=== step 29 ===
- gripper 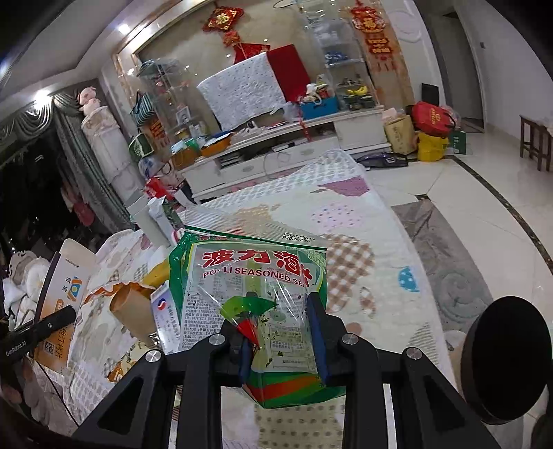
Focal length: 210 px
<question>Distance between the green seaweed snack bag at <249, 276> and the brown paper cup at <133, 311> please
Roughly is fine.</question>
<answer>The distance of the green seaweed snack bag at <249, 276> from the brown paper cup at <133, 311> is about 0.2 meters.</answer>
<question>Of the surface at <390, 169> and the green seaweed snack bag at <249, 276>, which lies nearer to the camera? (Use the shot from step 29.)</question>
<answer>In the comparison between the surface at <390, 169> and the green seaweed snack bag at <249, 276>, the closer to the camera is the green seaweed snack bag at <249, 276>.</answer>
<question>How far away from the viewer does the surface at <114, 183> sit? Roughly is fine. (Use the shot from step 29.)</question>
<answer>Measured from the camera, the surface at <114, 183> is 1.9 meters away.</answer>
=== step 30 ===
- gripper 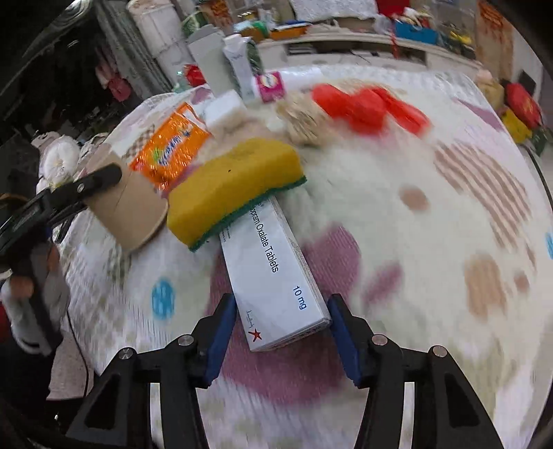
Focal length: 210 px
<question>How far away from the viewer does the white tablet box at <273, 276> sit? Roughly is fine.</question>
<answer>The white tablet box at <273, 276> has a depth from the camera of 0.1 meters.</answer>
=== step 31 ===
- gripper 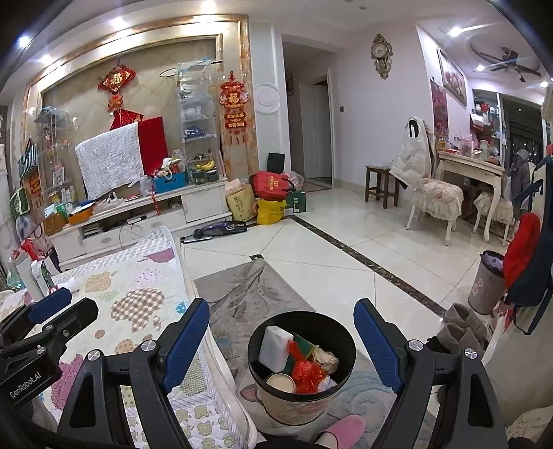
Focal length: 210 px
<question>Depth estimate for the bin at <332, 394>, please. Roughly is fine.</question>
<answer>The bin at <332, 394> lies at roughly 0.3 meters from the camera.</answer>
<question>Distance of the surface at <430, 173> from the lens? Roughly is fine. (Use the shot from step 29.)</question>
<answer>From where the picture was taken, the surface at <430, 173> is about 1.2 meters away.</answer>
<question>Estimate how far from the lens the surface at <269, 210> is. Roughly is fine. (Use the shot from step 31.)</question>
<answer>The distance between the lens and the surface at <269, 210> is 2.0 meters.</answer>
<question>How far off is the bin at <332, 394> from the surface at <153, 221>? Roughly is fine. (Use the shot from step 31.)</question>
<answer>Taking depth into account, the surface at <153, 221> and the bin at <332, 394> are 1.9 meters apart.</answer>
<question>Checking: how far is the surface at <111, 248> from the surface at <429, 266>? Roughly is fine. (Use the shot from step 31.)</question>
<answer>The distance separating the surface at <111, 248> and the surface at <429, 266> is roughly 2.6 meters.</answer>
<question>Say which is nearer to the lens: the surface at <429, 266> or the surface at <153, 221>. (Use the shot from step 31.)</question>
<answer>For the surface at <429, 266> versus the surface at <153, 221>, closer to the camera is the surface at <429, 266>.</answer>
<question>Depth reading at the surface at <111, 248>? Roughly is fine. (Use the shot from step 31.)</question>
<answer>The depth of the surface at <111, 248> is 1.5 meters.</answer>
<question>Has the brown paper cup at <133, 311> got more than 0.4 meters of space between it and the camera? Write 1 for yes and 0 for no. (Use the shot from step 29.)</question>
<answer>0</answer>
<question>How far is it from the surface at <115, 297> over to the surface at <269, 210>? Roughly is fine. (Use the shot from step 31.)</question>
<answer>The actual distance between the surface at <115, 297> and the surface at <269, 210> is close to 1.7 meters.</answer>
